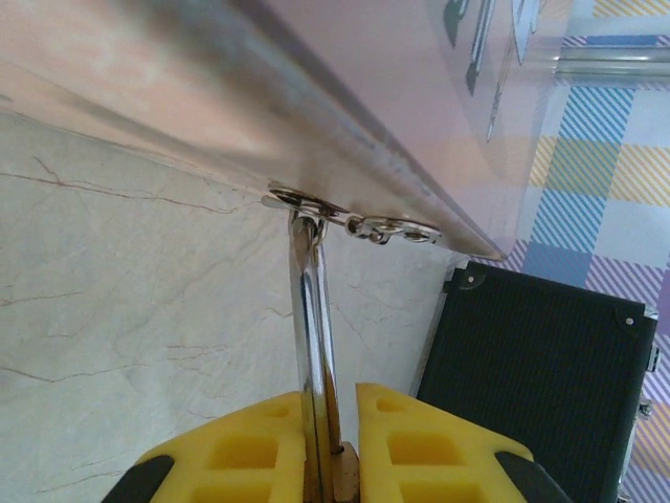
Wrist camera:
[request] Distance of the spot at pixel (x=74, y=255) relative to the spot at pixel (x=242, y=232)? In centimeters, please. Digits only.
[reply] 6.2
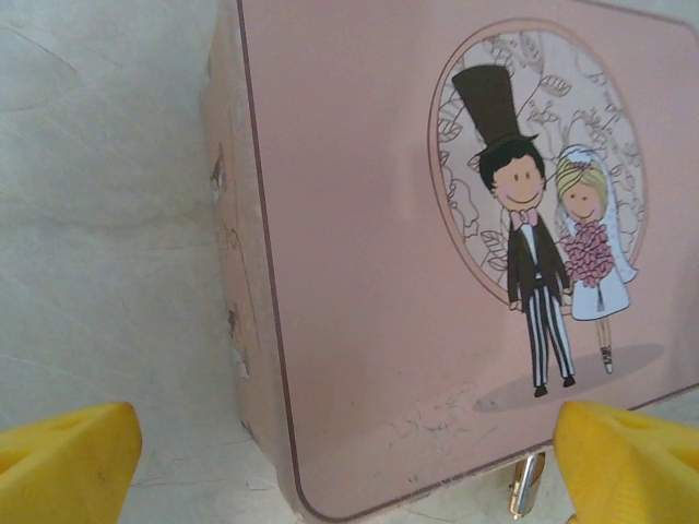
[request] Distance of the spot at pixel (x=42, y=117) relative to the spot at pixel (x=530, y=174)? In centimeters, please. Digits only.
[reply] 19.4
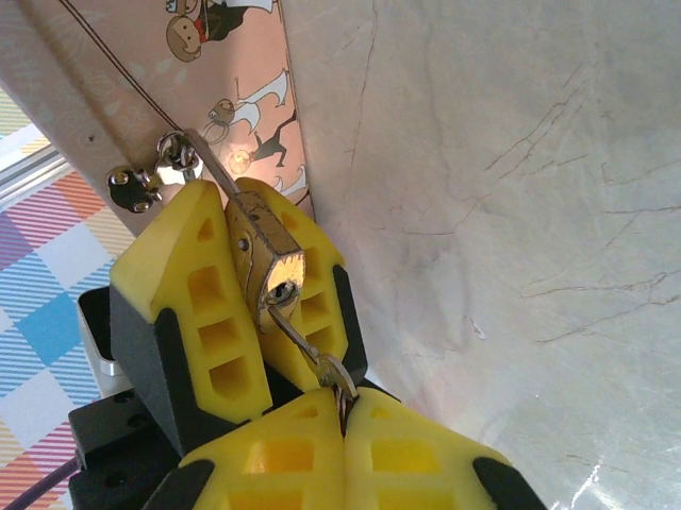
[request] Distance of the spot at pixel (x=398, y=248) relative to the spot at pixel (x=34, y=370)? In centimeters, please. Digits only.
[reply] 71.1
